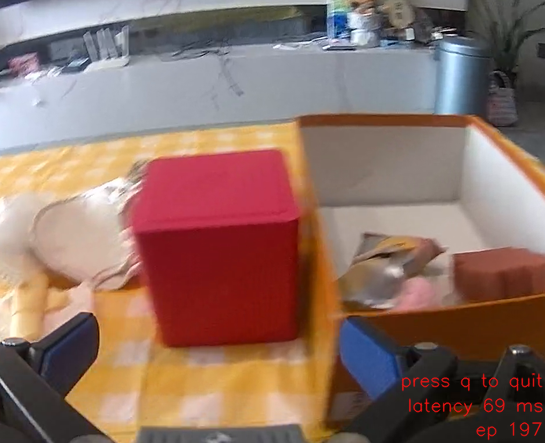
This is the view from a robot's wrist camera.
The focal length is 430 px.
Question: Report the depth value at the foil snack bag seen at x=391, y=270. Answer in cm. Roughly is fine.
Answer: The image puts the foil snack bag seen at x=391, y=270 at a depth of 33 centimetres.

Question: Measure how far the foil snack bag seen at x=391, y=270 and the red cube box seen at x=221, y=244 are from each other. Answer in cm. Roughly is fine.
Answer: The distance of the foil snack bag seen at x=391, y=270 from the red cube box seen at x=221, y=244 is about 13 centimetres.

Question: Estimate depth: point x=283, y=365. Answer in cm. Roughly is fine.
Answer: Looking through the camera, point x=283, y=365 is about 32 centimetres away.

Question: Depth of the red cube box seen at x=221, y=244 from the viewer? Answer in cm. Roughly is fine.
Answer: From the viewpoint of this photo, the red cube box seen at x=221, y=244 is 28 centimetres away.

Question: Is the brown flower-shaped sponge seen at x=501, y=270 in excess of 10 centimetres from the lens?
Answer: Yes

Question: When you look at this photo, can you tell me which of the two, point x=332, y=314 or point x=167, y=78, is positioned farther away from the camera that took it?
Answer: Of point x=332, y=314 and point x=167, y=78, the one sitting further away is point x=167, y=78.

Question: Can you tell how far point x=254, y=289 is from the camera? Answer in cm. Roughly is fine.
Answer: The image puts point x=254, y=289 at a depth of 31 centimetres.

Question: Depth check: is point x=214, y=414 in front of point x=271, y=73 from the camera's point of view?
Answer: Yes

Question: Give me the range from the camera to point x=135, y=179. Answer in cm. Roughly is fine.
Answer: In this image, the depth of point x=135, y=179 is roughly 48 centimetres.

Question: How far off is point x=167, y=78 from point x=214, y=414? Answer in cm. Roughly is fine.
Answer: Straight-line distance, point x=214, y=414 to point x=167, y=78: 163 centimetres.

